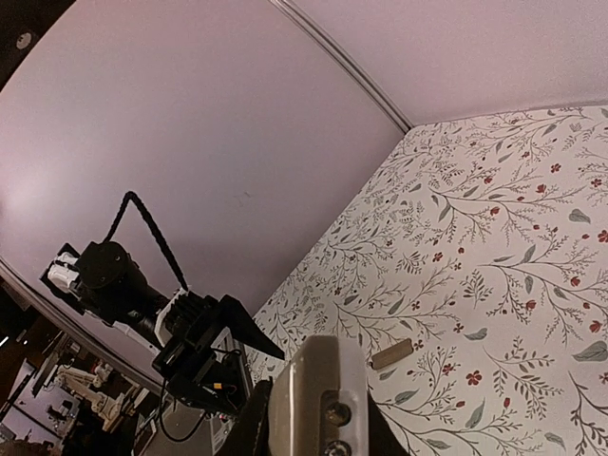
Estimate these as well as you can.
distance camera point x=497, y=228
37.3 centimetres

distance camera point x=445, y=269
40.7 centimetres

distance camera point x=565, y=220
28.7 centimetres

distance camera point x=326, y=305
57.7 centimetres

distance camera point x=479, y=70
50.8 centimetres

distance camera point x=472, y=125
58.2 centimetres

